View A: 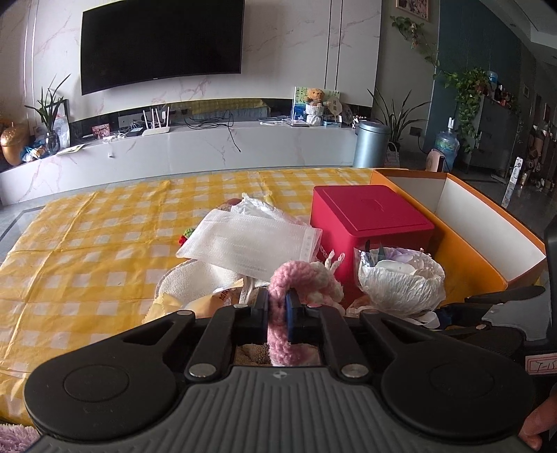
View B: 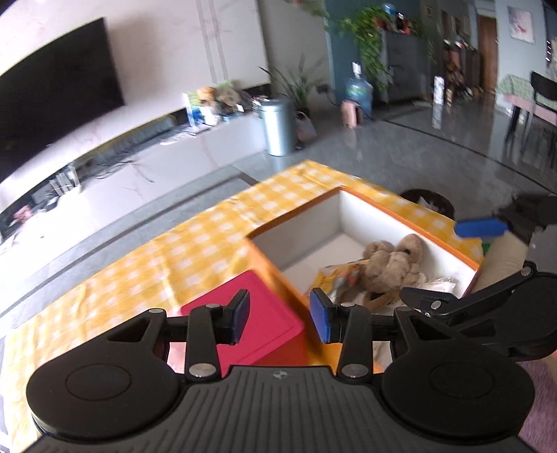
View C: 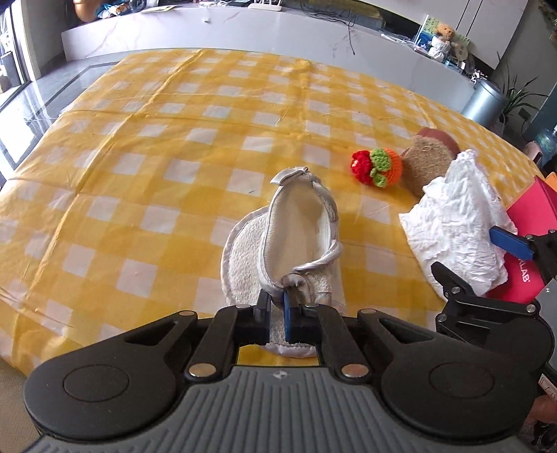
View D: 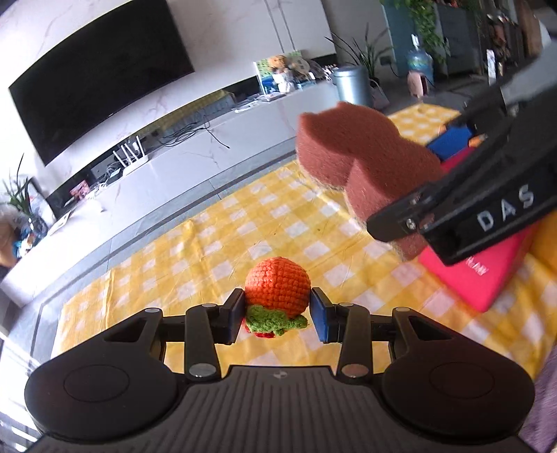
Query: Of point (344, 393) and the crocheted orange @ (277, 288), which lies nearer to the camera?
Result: Point (344, 393)
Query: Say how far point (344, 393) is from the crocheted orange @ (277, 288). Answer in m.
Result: 0.08m
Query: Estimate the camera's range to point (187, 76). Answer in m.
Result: 1.46m
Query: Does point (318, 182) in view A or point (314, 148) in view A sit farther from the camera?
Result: Point (314, 148) in view A
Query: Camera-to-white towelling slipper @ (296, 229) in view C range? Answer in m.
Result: 0.15m
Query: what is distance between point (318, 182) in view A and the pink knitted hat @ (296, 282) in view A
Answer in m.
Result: 0.53m
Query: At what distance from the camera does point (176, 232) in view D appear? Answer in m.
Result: 0.49m
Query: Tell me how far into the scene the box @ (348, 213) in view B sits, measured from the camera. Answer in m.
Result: 0.48m
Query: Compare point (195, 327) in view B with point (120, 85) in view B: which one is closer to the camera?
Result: Point (195, 327) in view B
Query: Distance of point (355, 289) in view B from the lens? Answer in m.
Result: 0.36m
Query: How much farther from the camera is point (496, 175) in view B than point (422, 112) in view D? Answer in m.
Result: 0.74m
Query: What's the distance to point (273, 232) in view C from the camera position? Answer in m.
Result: 0.15m
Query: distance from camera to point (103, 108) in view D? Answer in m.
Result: 1.23m
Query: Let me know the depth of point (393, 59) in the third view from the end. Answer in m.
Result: 2.17m
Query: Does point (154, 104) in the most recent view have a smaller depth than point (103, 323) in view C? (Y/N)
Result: N
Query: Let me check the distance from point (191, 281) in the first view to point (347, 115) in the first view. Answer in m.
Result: 2.05m
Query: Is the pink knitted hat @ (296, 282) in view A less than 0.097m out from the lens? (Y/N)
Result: N
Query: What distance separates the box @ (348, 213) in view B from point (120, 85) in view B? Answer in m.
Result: 1.77m
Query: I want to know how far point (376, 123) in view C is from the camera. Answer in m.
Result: 0.34m
